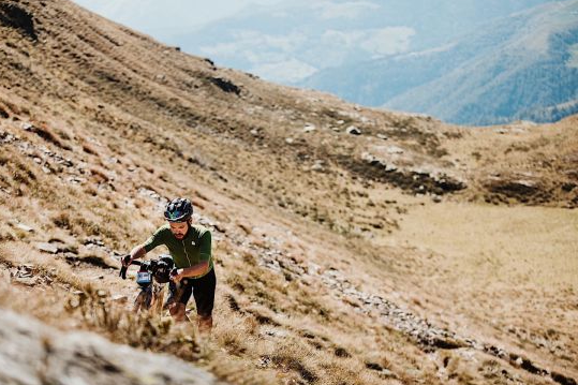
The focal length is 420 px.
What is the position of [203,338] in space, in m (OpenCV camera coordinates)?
(-1.31, 2.22, 6.29)

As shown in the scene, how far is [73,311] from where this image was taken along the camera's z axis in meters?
4.60

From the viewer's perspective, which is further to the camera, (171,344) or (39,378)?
(171,344)

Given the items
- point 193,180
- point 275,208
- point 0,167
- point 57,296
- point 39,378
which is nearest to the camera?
point 39,378

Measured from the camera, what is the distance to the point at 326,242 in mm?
32042

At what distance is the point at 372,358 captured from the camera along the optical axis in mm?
12495

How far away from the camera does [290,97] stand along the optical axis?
7685 centimetres

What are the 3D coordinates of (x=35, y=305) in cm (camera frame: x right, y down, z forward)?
(-244, 109, 397)

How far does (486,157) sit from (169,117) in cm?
4805

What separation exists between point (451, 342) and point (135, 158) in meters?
21.2

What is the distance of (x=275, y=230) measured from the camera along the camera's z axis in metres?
26.6

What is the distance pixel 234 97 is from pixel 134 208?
5274 cm

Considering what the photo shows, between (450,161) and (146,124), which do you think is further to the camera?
(450,161)

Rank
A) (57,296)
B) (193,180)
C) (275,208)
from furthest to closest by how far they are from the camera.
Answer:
(275,208) > (193,180) > (57,296)

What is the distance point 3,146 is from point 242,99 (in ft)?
181

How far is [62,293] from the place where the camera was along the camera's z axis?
792 centimetres

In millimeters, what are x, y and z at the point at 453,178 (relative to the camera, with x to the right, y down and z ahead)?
(23344, -1982, 59775)

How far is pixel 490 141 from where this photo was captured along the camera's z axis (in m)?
71.4

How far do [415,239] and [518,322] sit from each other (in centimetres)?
1746

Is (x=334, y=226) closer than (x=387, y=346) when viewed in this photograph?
No

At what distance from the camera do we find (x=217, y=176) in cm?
3844

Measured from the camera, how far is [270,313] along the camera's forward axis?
1300 cm

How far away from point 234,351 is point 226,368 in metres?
4.33
